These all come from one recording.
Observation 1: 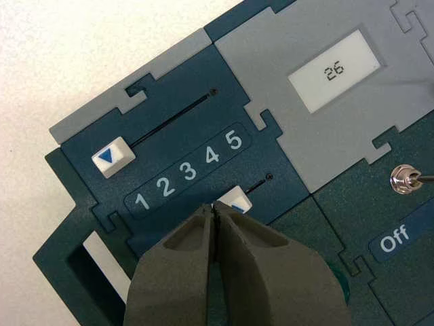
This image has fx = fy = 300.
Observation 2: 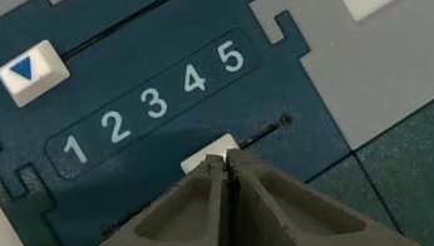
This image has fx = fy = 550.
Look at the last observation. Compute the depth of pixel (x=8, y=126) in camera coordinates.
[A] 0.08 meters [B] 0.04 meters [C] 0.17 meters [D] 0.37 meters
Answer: C
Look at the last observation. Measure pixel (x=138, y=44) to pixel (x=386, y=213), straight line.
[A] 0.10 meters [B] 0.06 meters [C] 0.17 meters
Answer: A
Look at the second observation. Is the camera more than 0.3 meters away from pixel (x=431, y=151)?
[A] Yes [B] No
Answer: B
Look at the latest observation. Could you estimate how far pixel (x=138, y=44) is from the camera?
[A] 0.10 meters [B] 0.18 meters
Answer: B
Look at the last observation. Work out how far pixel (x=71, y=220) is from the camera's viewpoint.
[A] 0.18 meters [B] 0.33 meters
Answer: A
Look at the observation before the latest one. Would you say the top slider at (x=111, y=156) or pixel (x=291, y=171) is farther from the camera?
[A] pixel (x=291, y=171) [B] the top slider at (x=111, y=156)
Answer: A
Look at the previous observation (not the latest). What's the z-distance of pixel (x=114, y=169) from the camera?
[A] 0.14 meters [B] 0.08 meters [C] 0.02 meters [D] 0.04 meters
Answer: A
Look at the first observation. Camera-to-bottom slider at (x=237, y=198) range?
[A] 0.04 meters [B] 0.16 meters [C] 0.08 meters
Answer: B
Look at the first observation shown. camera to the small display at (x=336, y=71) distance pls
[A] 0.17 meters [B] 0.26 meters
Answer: A
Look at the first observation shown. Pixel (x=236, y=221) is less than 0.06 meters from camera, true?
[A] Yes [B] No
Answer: B
